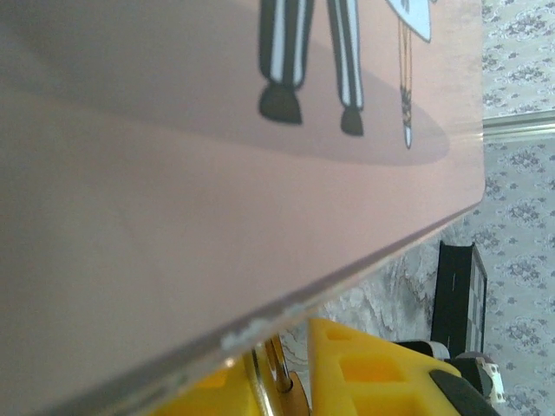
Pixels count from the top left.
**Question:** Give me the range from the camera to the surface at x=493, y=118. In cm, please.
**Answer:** 72.8 cm.

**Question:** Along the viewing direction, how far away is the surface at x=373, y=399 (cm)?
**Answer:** Looks like 5.6 cm.

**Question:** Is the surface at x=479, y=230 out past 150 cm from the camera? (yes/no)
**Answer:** No

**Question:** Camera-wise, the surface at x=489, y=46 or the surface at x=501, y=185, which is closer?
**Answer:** The closer one is the surface at x=489, y=46.

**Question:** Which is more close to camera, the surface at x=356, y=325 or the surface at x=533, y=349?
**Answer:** I'd say the surface at x=356, y=325.

